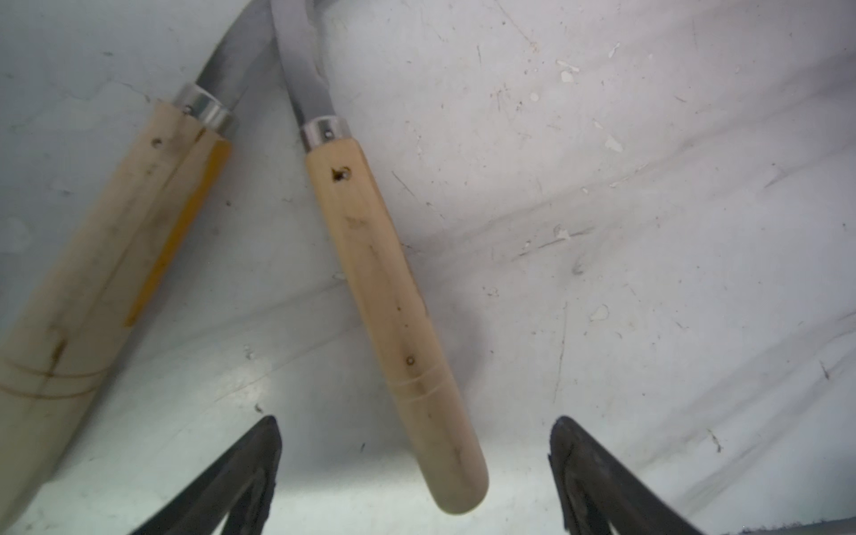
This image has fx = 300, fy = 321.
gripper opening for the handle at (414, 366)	21 mm
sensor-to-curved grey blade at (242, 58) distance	101 mm
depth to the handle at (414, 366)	101 mm
